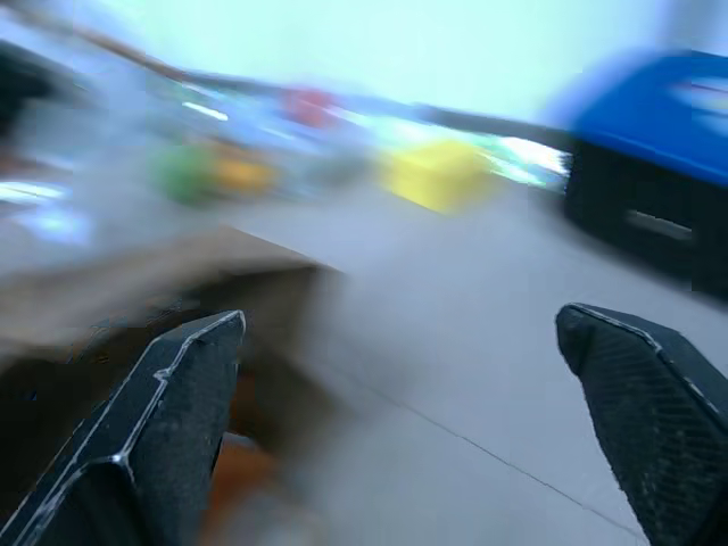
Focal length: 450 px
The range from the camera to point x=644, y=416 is 7 cm.
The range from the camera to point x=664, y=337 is 7 cm.
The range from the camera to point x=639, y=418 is 7 cm.
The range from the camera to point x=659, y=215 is 34 cm.
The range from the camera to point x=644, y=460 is 7 cm.
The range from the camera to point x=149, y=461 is 6 cm.
